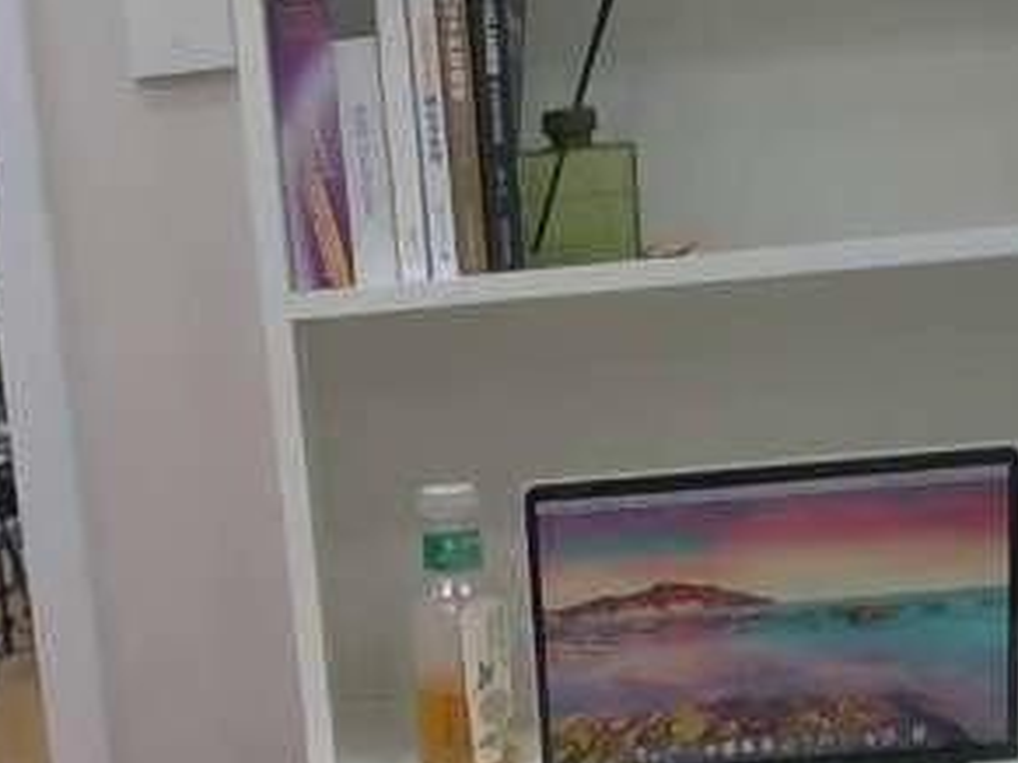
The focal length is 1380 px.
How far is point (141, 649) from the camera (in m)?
1.202
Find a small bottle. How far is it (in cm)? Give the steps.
Location: (460, 631)
Edge pixels: (414, 631), (509, 631)
Apparent size = 509 - 414 = 95 px
True size: about 6.5 cm
Distance from the camera = focal length * true size / apparent size = 1380 * 6.5 / 95 = 94.4 cm
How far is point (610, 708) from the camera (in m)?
0.865
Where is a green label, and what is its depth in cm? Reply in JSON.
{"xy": [453, 547], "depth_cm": 94.7}
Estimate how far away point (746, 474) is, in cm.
83.4
